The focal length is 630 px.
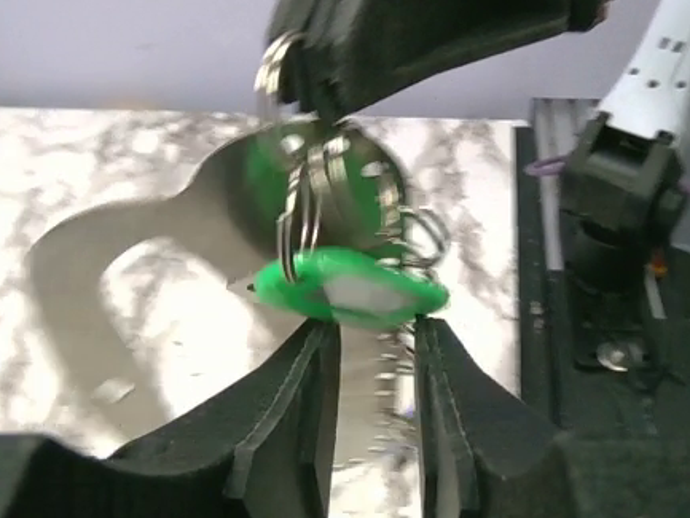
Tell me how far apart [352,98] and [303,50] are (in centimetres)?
1.1

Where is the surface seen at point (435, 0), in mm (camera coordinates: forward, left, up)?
(123, -18, 51)

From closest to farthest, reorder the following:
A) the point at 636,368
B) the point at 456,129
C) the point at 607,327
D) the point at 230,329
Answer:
the point at 636,368 < the point at 607,327 < the point at 230,329 < the point at 456,129

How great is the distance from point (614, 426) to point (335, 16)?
1.340ft

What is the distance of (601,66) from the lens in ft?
2.321

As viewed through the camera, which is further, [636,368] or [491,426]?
[636,368]

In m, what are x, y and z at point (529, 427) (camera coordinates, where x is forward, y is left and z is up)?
(0.080, -0.024, -0.022)

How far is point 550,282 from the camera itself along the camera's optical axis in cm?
53.7

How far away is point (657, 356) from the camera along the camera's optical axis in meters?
0.458

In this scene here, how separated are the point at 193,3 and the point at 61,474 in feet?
2.602

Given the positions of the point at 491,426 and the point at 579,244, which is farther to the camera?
the point at 579,244

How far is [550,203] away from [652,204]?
0.203 m

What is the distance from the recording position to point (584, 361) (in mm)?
464

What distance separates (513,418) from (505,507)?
0.041 m

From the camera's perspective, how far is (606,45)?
689 mm

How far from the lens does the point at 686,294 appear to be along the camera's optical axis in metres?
0.509

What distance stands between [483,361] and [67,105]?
2.266 ft

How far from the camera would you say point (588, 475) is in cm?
3.2

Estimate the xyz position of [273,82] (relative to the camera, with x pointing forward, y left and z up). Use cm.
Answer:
(10.6, 1.2, 3.0)

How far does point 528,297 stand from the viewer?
52.6 cm

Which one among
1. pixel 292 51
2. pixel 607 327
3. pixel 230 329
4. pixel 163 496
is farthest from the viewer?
pixel 230 329

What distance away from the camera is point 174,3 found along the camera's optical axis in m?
0.755

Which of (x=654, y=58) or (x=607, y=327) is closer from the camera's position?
(x=654, y=58)
